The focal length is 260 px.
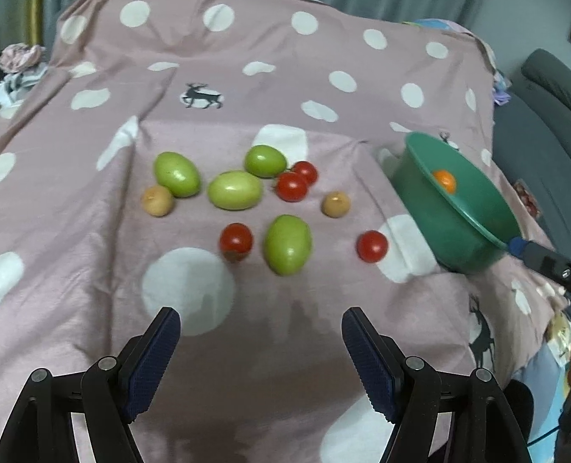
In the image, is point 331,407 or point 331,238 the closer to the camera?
point 331,407

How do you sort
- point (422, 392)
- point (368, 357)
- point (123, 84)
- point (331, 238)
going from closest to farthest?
point (422, 392), point (368, 357), point (331, 238), point (123, 84)

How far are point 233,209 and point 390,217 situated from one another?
6.20 inches

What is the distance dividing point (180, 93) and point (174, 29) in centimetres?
23.2

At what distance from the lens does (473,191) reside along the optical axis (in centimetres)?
34.1

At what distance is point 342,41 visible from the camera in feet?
1.698

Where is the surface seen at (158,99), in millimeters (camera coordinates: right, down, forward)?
(-178, -195, 312)

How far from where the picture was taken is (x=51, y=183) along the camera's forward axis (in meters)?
0.185

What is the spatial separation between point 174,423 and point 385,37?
837 mm

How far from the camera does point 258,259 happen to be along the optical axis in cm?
20.8

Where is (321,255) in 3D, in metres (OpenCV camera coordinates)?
(0.032, 0.021, 0.227)

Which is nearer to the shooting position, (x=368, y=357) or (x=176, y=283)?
(x=368, y=357)

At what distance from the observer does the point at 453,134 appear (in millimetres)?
566

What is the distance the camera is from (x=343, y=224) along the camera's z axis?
0.847ft

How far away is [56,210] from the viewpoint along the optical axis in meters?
0.171

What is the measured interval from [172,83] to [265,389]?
0.458 m

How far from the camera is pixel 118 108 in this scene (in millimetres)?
285

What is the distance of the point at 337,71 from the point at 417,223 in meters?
0.458

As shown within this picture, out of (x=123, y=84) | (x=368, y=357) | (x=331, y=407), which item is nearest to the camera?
(x=368, y=357)

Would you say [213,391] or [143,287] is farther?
[143,287]

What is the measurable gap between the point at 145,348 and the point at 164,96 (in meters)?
0.380

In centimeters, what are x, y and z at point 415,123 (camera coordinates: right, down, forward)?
(33.3, -27.1, 56.3)

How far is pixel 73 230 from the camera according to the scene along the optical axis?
15.1cm
